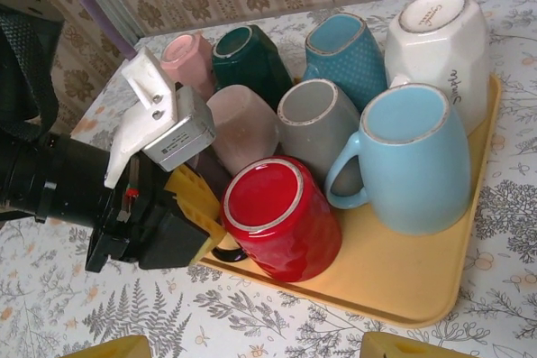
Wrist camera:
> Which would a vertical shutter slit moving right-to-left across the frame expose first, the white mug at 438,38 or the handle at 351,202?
The white mug
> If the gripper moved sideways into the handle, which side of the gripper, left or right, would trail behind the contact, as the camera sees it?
Left
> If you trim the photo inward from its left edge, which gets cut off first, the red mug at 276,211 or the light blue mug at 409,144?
The red mug
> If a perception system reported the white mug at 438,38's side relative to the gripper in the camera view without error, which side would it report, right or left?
Right
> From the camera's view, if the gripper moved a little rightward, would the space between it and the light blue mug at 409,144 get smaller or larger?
Smaller
